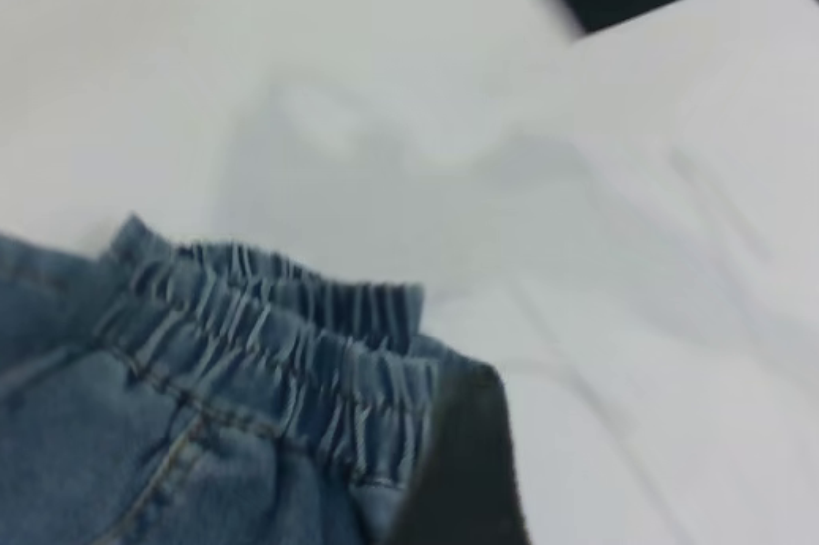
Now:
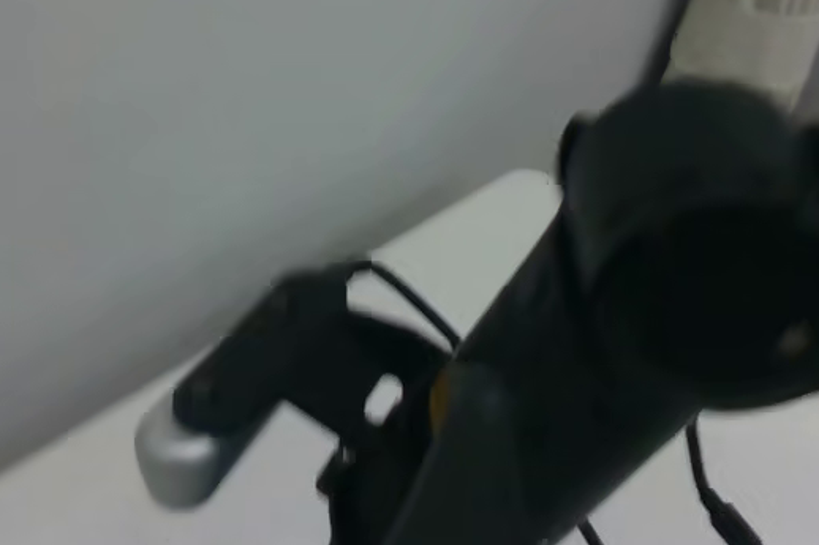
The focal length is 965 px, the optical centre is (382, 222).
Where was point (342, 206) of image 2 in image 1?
out of view
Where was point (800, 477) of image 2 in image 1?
out of view
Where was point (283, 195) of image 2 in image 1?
out of view
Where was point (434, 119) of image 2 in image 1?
out of view
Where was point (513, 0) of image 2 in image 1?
out of view
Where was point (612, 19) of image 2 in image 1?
out of view
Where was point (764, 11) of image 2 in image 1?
out of view
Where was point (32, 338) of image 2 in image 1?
out of view
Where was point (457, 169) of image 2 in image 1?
out of view
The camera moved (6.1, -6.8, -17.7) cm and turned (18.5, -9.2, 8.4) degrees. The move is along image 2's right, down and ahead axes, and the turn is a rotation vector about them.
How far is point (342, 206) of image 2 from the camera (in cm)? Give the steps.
In image 1: out of view, so can't triangulate
Depth ≈ 87.2 cm
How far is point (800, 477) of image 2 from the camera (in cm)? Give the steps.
In image 1: out of view, so can't triangulate
Depth ≈ 69.0 cm
